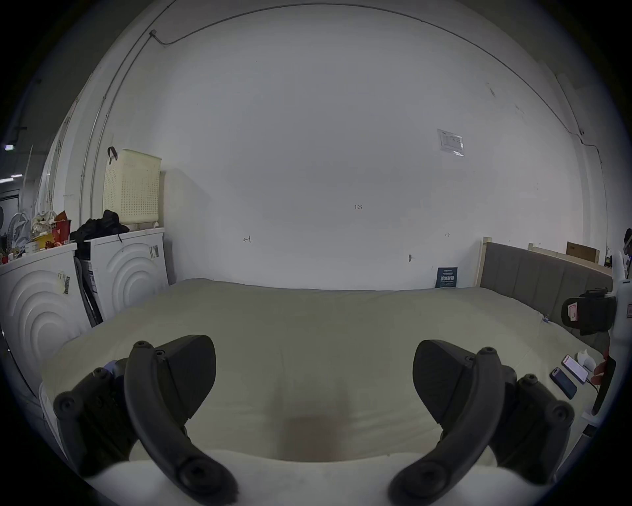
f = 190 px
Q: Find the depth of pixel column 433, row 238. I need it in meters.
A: 1.016 m
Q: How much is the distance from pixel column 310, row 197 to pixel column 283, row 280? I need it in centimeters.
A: 50.4 cm
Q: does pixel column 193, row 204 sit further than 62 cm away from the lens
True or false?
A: true
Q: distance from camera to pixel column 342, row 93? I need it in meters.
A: 0.866 m
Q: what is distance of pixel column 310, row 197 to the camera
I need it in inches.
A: 39.3 in
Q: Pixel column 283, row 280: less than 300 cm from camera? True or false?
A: true
